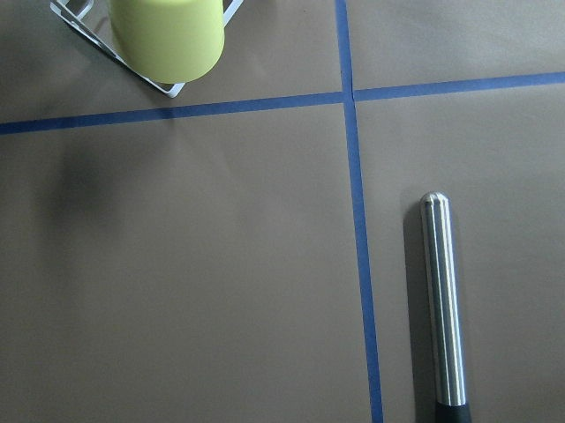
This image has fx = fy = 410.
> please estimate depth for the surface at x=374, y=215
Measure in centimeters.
35.4
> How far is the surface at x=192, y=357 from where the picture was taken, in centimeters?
35.4
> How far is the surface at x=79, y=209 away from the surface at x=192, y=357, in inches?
6.4
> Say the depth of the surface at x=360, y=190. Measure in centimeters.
35.5
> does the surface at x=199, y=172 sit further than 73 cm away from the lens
No.
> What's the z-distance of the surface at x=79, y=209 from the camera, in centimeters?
35.7
